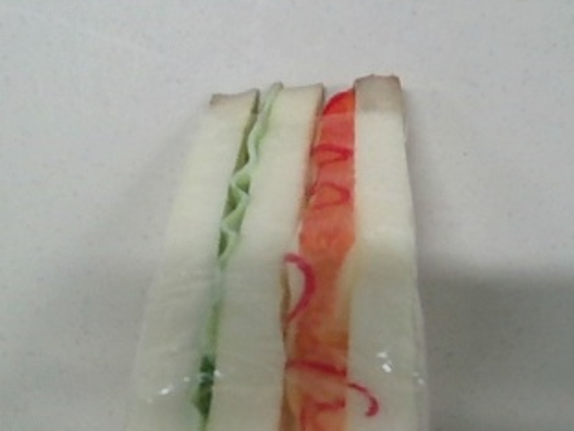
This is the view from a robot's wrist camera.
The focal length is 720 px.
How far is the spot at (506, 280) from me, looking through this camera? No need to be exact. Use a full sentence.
From the lens, the spot at (506, 280) is about 185 millimeters away.
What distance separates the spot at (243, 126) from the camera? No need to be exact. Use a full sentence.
In camera coordinates, the spot at (243, 126) has a depth of 170 millimeters.
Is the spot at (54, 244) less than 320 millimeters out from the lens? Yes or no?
yes
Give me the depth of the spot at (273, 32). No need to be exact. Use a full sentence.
Relative to the camera, the spot at (273, 32) sits at a depth of 183 millimeters.
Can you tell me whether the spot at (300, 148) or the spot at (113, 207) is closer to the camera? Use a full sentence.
Between the spot at (300, 148) and the spot at (113, 207), the lens is nearest to the spot at (300, 148).
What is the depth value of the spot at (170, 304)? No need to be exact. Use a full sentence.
In camera coordinates, the spot at (170, 304) has a depth of 135 millimeters.
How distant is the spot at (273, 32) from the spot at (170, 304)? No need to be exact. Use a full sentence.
The straight-line distance between the spot at (170, 304) and the spot at (273, 32) is 80 millimeters.
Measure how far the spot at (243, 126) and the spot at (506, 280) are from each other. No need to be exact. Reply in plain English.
Straight-line distance, the spot at (243, 126) to the spot at (506, 280): 79 millimeters.
